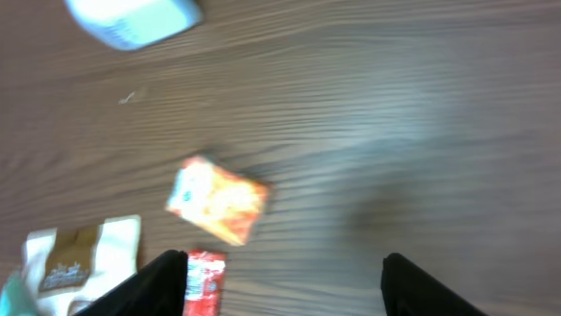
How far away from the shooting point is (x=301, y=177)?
0.27 meters

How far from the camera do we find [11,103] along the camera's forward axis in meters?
0.38

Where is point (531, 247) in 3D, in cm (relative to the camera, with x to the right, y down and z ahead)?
(17.7, 6.3, 21.5)

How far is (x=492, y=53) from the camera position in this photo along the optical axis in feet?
0.74

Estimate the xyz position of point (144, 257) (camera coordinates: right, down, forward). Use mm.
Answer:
(-134, 99, 311)

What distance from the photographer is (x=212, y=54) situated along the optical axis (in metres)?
0.30

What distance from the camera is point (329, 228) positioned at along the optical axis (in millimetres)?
258

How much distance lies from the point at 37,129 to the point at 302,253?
0.33 metres

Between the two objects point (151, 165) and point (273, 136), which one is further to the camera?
point (151, 165)

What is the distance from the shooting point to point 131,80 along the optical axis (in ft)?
1.06

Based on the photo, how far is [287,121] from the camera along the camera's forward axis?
0.27 metres

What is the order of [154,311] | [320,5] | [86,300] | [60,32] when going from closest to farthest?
[154,311], [320,5], [86,300], [60,32]

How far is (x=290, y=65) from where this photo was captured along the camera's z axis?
0.27 m

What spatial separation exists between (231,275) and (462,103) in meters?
0.24

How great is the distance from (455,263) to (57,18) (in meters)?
0.47

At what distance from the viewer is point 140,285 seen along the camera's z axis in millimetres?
71

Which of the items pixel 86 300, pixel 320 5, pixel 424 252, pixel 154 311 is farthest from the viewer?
pixel 86 300

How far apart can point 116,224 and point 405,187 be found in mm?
280

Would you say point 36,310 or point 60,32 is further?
point 60,32

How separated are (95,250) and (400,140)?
30.5 centimetres

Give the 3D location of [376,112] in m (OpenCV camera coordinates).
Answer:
(0.078, -0.037, 0.250)

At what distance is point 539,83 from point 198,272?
1.020 ft

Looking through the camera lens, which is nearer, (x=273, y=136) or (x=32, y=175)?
(x=273, y=136)
